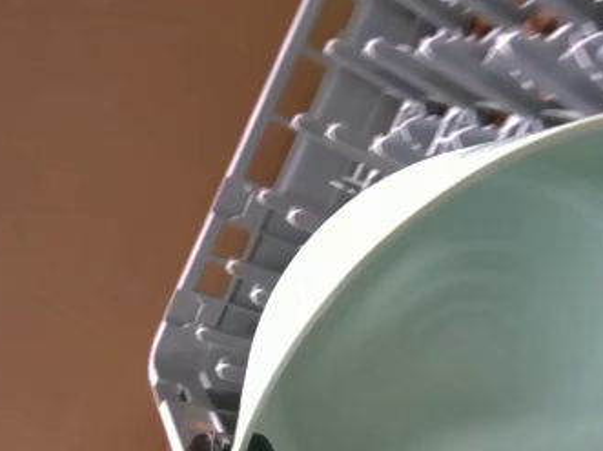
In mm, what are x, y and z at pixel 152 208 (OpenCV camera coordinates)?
(-146, -17, 564)

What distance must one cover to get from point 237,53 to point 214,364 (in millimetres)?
289

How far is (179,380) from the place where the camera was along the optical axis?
0.430 meters

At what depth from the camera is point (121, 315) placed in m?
0.579

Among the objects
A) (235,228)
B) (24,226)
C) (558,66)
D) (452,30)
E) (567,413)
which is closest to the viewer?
(567,413)

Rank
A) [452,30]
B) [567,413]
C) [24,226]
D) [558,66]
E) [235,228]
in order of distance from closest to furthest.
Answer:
[567,413] < [558,66] < [452,30] < [235,228] < [24,226]

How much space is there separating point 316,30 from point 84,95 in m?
0.225

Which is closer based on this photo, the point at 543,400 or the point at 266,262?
the point at 543,400

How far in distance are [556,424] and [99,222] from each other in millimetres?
469

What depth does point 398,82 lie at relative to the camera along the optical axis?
0.410 meters

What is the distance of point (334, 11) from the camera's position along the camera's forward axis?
16.96 inches

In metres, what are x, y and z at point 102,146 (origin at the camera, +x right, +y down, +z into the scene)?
(-0.185, -0.073, 0.535)

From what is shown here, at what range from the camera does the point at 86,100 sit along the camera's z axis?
521 mm

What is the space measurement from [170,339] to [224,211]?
4.22 inches

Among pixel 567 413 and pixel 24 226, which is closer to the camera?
pixel 567 413

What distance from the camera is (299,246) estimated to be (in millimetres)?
450

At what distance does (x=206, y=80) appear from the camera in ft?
1.813

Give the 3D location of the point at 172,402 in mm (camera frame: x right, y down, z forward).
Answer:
(-90, 123, 395)

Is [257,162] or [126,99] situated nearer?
[257,162]

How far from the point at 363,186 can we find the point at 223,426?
19.5cm

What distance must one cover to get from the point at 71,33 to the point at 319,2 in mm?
230

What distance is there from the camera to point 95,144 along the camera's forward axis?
532 millimetres

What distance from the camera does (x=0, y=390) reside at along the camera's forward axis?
1.821 feet
